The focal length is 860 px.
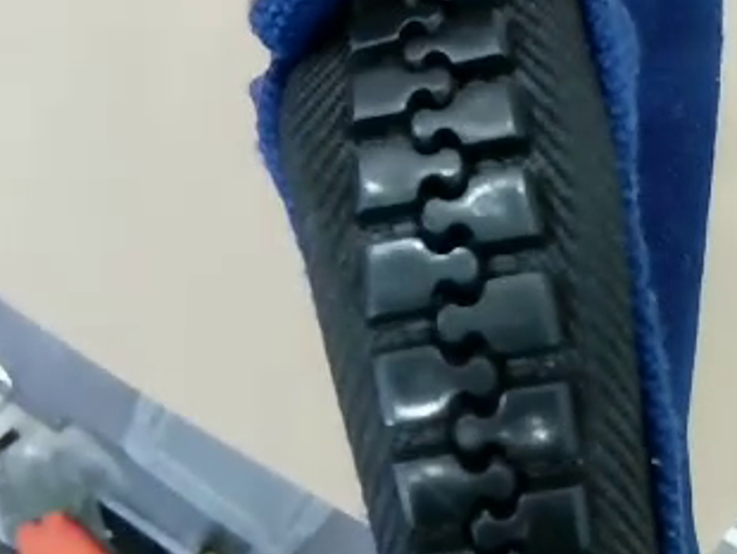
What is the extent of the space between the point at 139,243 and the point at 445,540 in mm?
405

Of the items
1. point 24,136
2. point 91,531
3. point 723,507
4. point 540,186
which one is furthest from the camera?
point 91,531

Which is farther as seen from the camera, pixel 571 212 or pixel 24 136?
pixel 24 136

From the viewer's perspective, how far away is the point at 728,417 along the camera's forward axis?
1.297 feet

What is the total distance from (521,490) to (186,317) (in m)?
0.406

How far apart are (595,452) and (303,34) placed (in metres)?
0.043

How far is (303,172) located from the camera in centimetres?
7.0

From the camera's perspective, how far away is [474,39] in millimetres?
63

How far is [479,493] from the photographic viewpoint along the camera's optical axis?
0.064m

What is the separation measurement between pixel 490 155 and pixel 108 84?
399mm

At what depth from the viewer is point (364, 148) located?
65mm

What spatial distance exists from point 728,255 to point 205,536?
4.609 ft

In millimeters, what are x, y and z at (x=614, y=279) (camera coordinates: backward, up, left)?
(-65, 0, -19)

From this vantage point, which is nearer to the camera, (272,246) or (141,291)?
(272,246)

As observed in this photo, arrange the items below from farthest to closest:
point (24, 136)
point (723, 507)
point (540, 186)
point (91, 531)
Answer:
point (91, 531)
point (24, 136)
point (723, 507)
point (540, 186)

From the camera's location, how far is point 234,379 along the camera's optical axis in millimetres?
458

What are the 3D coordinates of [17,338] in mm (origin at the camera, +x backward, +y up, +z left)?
(-1626, -111, 702)

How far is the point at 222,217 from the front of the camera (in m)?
0.430

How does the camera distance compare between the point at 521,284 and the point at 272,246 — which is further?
the point at 272,246

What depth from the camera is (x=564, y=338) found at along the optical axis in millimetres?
63

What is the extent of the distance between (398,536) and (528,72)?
0.037 meters

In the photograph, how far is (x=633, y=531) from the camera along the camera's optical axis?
0.217ft

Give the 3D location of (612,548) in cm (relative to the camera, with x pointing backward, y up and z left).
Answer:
(-6.4, -2.2, -1.9)
